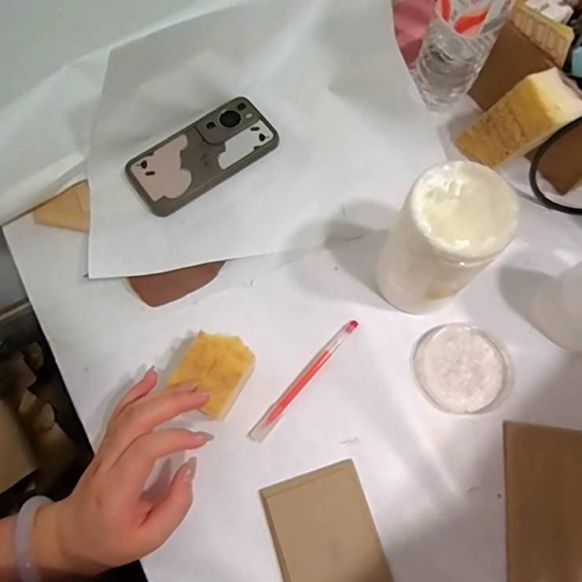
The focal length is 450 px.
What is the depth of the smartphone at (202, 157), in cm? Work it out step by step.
Edges: (138, 195), (264, 116)
Physical span parallel to the image plane ≈ 16.7 cm
Span in the image = √((264 − 138)² + (195 − 116)²) = 149 px
Distance = focal length × physical span ÷ span in the image = 450 × 16.7 ÷ 149 = 50.4 cm
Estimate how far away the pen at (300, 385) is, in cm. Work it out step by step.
Edges: (354, 319), (252, 440)
Physical span parallel to the image plane ≈ 14.8 cm
Span in the image = √((354 − 252)² + (440 − 319)²) = 158 px
Distance = focal length × physical span ÷ span in the image = 450 × 14.8 ÷ 158 = 42.2 cm
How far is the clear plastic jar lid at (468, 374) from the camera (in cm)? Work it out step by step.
Edges: (412, 369), (513, 369)
Physical span parallel to the image plane ≈ 9.6 cm
Span in the image = 513 − 412 = 101 px
Distance = focal length × physical span ÷ span in the image = 450 × 9.6 ÷ 101 = 42.8 cm
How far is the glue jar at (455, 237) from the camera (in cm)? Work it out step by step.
Edges: (485, 165), (411, 313)
Physical span parallel to the image plane ≈ 14.5 cm
Span in the image = √((485 − 411)² + (313 − 165)²) = 165 px
Distance = focal length × physical span ÷ span in the image = 450 × 14.5 ÷ 165 = 39.5 cm
